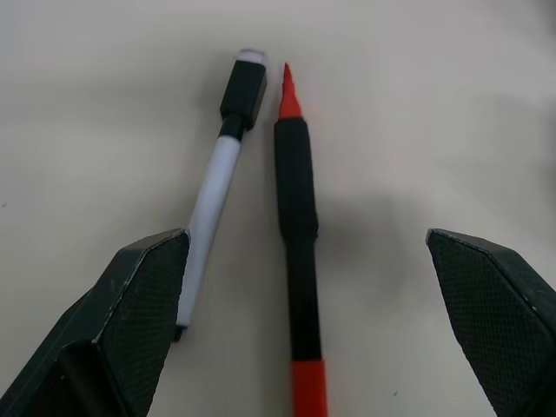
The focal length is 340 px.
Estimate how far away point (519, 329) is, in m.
0.063
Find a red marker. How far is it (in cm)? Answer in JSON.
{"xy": [292, 143], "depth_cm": 12.7}
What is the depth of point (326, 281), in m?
0.115
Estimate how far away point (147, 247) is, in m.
0.075
